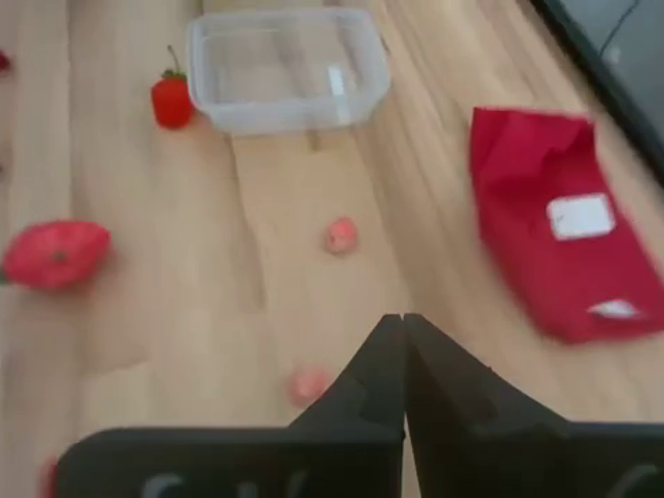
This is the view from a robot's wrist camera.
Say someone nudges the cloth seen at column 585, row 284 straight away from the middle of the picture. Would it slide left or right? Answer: right
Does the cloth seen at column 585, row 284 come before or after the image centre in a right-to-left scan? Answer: before
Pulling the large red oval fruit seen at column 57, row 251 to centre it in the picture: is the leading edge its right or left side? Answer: right
